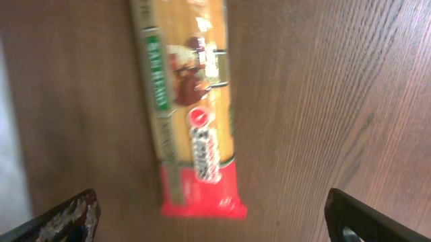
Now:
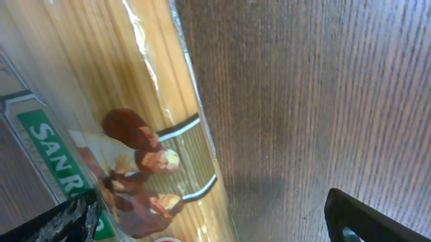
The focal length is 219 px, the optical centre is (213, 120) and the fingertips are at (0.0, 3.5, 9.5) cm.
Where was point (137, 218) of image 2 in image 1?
[187, 93]
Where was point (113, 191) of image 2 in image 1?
[179, 78]
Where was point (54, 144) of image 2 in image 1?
[156, 53]
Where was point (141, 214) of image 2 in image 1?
[189, 91]
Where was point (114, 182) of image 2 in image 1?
[181, 72]
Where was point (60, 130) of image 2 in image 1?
[163, 46]
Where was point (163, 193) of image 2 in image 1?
[203, 80]
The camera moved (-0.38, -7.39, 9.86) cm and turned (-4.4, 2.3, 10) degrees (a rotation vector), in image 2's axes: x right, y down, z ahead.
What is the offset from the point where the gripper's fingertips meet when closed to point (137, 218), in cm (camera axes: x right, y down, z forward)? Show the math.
In image 1: (187, 93)
Lens distortion: small
With the camera's turn undone = (187, 93) rotated by (4.4, -2.3, -10) degrees = (172, 81)
Disparity in y = 81 - 218 = -137 px
Pixels from centre = 81 - 120 = -39 px
Depth = (focal length × move down - pixels from centre × move ahead) / disparity = (219 × (-7.39) - (-39) × 9.86) / (-137) = (-1618.41 - (-384.54)) / (-137) = -1233.87 / (-137) = 9.0 cm
Right of the camera = (x - centre x) × depth / focal length = (137 - 213) × 9.0 / 219 = -3.1 cm
Down from the camera = (y - centre y) × depth / focal length = (218 - 120) × 9.0 / 219 = 4.0 cm
From the fingertips = (right, down, depth) - fingertips = (-3.1, 4.0, 9.0) - (0.0, 3.5, 9.5) = (-3.1, 0.5, -0.5) cm
Between the fingers? maybe
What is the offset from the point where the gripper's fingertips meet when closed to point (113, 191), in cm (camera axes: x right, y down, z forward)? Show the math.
In image 1: (179, 78)
Lens distortion: small
With the camera's turn undone = (179, 78) rotated by (4.4, -2.3, -10) degrees = (161, 67)
Disparity in y = 67 - 191 = -124 px
Pixels from centre = 67 - 120 = -53 px
Depth = (focal length × move down - pixels from centre × move ahead) / disparity = (219 × (-7.39) - (-53) × 9.86) / (-124) = (-1618.41 - (-522.58)) / (-124) = -1095.83 / (-124) = 8.8 cm
Right of the camera = (x - centre x) × depth / focal length = (113 - 213) × 8.8 / 219 = -4.0 cm
Down from the camera = (y - centre y) × depth / focal length = (191 - 120) × 8.8 / 219 = 2.9 cm
From the fingertips = (right, down, depth) - fingertips = (-4.0, 2.9, 8.8) - (0.0, 3.5, 9.5) = (-4.0, -0.6, -0.7) cm
Between the fingers? maybe
